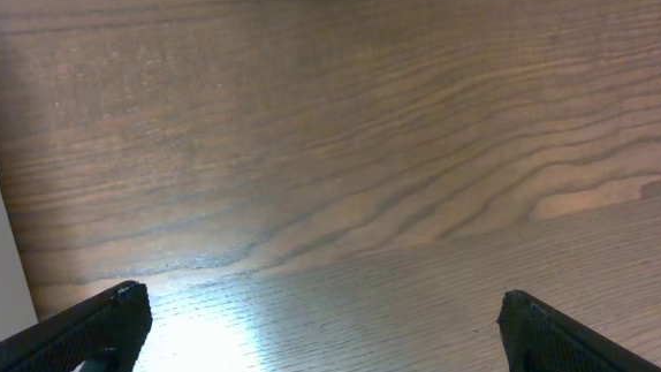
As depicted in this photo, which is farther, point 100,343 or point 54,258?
point 54,258

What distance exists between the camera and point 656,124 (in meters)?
0.313

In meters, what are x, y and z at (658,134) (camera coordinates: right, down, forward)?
(0.273, -0.043, 0.314)

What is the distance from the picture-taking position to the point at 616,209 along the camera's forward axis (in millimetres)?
315

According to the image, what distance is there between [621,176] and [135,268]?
1.283ft

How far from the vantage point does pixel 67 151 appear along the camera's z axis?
0.253 meters

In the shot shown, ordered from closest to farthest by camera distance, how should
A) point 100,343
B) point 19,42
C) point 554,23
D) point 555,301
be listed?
point 100,343, point 19,42, point 554,23, point 555,301

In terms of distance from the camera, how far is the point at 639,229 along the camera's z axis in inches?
12.59

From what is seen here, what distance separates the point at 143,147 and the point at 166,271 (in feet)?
0.296

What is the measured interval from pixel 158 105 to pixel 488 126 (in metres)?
0.247

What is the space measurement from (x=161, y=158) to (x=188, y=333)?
0.428 feet

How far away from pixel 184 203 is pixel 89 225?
0.223 ft

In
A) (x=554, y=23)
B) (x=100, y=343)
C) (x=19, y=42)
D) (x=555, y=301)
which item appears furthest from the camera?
(x=555, y=301)

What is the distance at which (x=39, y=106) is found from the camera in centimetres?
24.8

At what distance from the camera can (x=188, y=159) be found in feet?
0.867

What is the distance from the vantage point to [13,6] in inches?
9.43

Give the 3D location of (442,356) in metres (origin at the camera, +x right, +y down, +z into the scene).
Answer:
(0.091, 0.138, 0.305)

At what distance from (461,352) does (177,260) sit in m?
0.235

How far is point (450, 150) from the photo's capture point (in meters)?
0.291

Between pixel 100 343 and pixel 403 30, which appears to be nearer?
pixel 100 343

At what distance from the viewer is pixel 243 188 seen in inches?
10.69

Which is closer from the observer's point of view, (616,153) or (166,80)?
(166,80)

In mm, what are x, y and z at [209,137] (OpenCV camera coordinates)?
(-87, -35, 265)
